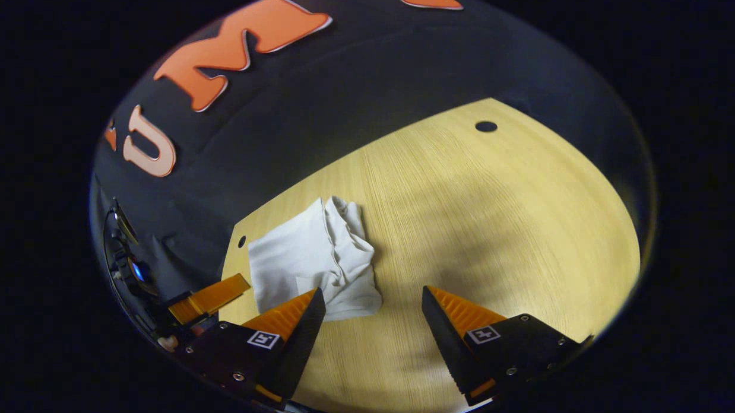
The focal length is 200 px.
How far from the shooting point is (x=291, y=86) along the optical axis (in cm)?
31.4

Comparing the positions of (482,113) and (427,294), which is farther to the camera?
(482,113)

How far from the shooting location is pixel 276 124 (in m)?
0.395

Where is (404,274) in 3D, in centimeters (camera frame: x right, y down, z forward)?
(5.5, 11.4, 26.1)

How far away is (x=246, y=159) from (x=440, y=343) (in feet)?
1.976

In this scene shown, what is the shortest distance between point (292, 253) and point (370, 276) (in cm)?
17.9

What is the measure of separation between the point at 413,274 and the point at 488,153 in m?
0.292

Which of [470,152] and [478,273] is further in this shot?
[470,152]

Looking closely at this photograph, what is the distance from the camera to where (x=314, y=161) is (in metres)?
0.546

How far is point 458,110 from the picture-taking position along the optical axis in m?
0.438

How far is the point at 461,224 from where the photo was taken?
0.262 metres

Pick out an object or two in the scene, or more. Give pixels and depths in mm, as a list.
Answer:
- black cloth wall (354, 88): 360 mm

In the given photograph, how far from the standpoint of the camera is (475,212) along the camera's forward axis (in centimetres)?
25.9

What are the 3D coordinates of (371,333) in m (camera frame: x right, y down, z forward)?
(0.007, 0.212, 0.222)

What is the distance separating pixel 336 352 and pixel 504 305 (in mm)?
266

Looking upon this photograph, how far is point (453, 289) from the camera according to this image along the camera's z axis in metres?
0.210

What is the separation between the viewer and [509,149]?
28.3 cm

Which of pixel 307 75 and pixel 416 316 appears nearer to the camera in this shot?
pixel 416 316
